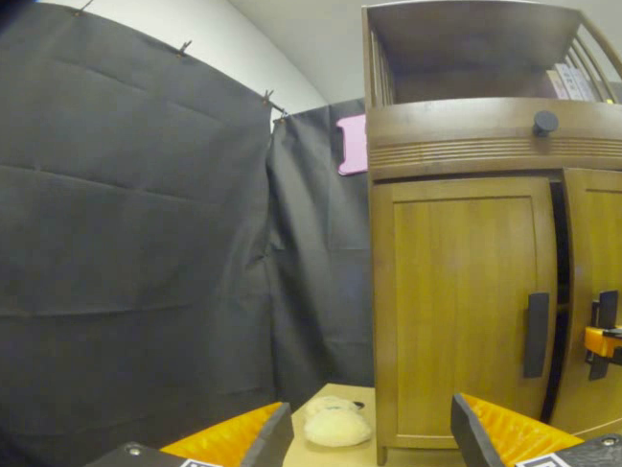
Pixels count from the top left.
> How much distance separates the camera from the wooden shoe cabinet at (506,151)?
9.2 cm
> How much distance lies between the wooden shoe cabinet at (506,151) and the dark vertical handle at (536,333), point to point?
7.6 cm
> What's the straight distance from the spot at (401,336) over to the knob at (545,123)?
10.5 cm
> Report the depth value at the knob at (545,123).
7.9 cm
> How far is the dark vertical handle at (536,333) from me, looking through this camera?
7.9 cm
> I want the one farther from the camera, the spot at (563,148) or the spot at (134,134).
the spot at (134,134)
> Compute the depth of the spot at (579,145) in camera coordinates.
8.0 cm
